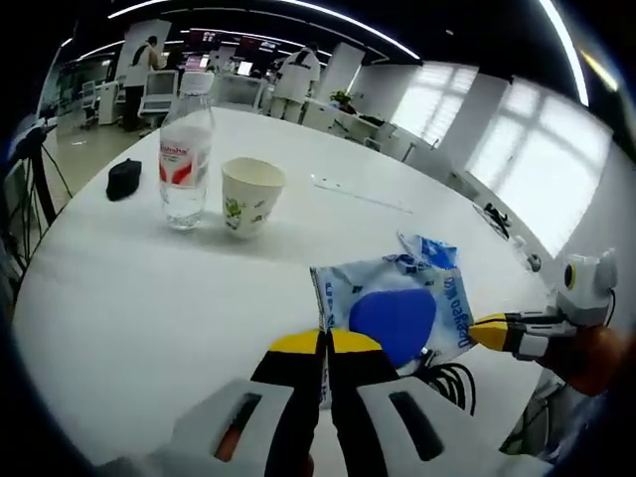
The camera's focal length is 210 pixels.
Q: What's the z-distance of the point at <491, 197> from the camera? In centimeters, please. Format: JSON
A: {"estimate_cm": 198.9}
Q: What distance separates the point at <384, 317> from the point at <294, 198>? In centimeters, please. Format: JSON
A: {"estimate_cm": 26.0}
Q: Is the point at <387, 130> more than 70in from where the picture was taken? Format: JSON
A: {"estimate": true}
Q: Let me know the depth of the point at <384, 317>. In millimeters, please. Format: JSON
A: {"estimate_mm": 161}
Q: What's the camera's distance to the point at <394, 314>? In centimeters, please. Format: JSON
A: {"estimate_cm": 16.7}
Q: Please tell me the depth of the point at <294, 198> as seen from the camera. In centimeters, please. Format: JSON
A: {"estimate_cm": 35.9}
